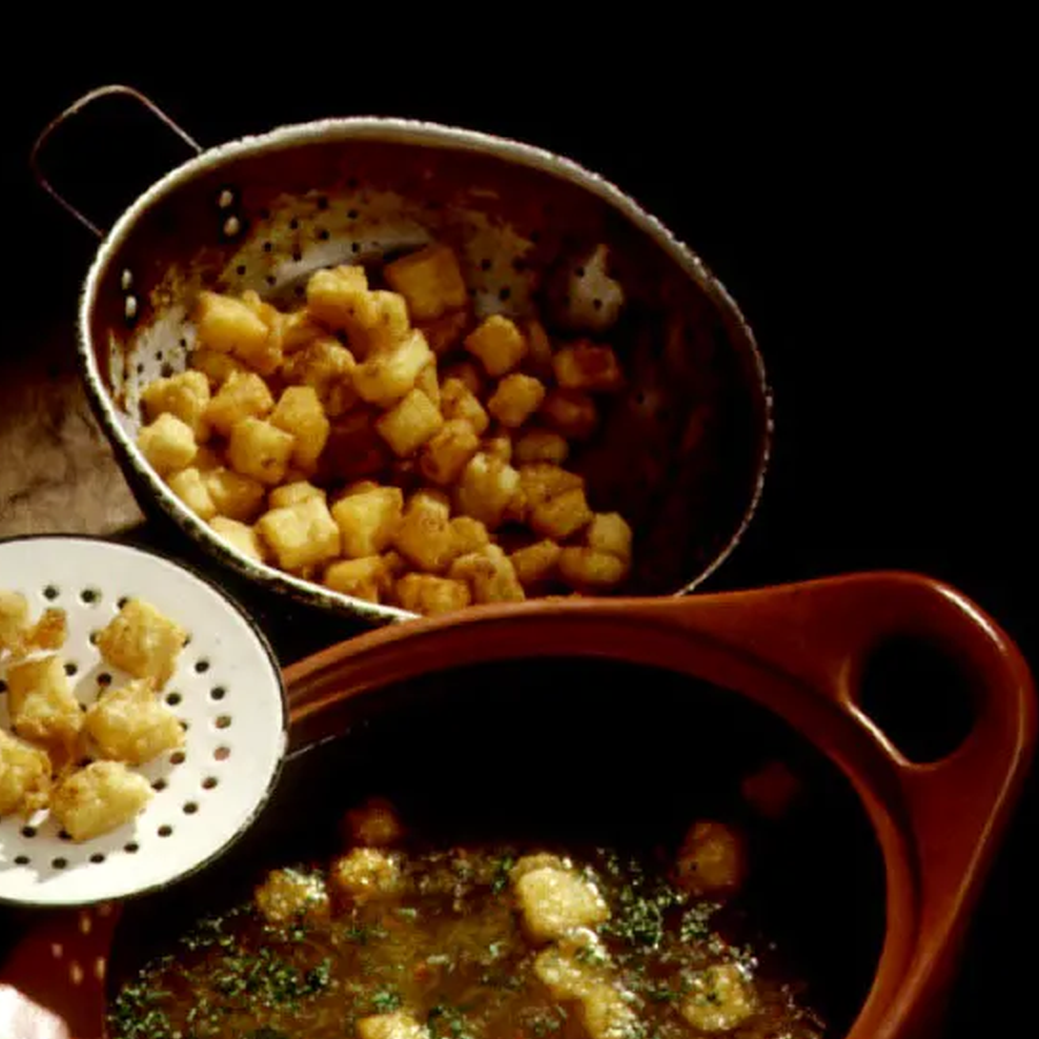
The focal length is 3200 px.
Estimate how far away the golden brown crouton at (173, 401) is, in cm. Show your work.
Edges: (139, 402), (209, 402)
True size ≈ 2.0 cm
Size in the image = 209 - 139 = 70 px
Depth = focal length × true size / size in the image = 3200 × 2.0 / 70 = 91.4 cm
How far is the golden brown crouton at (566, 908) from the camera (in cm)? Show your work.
Edges: (516, 905), (606, 905)
True size ≈ 2.3 cm
Size in the image = 606 - 516 = 90 px
Depth = focal length × true size / size in the image = 3200 × 2.3 / 90 = 81.8 cm
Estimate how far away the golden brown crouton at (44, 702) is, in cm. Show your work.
Edges: (46, 654), (46, 749)
True size ≈ 2.4 cm
Size in the image = 749 - 654 = 95 px
Depth = focal length × true size / size in the image = 3200 × 2.4 / 95 = 80.8 cm
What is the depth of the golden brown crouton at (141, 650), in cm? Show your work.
Edges: (105, 626), (174, 672)
True size ≈ 2.1 cm
Size in the image = √((174 - 105)² + (672 - 626)²) = 83 px
Depth = focal length × true size / size in the image = 3200 × 2.1 / 83 = 81.0 cm
